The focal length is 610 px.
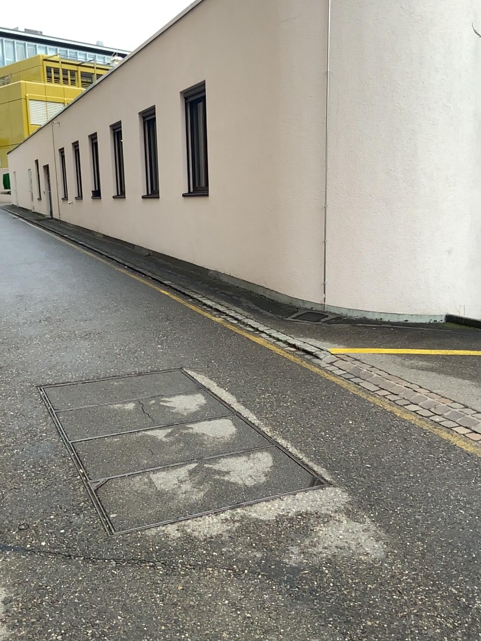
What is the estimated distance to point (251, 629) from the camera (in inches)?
86.4

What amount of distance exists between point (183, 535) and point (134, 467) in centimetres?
74

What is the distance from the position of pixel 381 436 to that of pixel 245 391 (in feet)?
3.96

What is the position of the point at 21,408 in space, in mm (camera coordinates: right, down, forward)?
(-1531, 615, 4216)

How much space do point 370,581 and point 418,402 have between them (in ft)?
7.23

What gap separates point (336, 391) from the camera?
187 inches

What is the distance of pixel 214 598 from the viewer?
2340mm

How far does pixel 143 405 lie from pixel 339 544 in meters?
2.01

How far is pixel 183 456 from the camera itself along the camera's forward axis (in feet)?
11.7

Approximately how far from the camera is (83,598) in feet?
7.63

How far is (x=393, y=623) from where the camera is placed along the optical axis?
7.36 feet

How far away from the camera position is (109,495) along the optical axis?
10.1ft

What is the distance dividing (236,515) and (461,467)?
135cm

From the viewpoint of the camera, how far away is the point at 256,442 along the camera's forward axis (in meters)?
3.78

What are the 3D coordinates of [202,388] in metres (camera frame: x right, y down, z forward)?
(-0.29, 0.53, 4.74)

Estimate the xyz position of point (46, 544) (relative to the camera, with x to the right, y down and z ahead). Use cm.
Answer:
(-85, 98, 266)

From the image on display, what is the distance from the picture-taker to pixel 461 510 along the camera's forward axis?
9.83 feet
